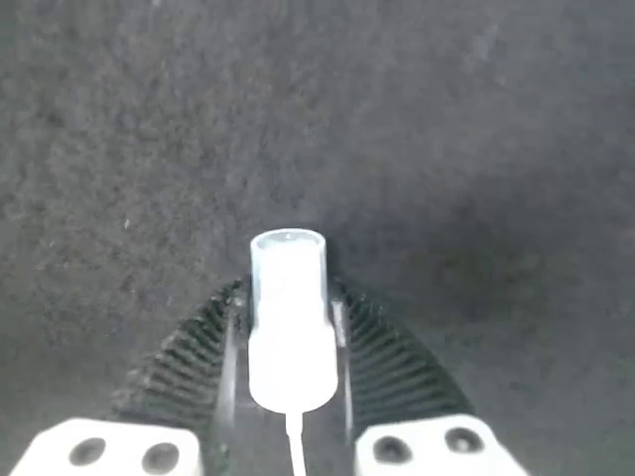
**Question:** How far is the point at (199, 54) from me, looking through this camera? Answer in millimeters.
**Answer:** 106 millimeters

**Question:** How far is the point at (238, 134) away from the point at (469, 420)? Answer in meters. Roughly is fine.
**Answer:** 0.08 meters

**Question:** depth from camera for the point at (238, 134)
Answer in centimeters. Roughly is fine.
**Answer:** 11 centimeters

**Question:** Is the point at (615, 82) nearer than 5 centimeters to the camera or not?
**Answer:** nope

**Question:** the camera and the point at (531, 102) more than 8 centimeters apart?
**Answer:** yep

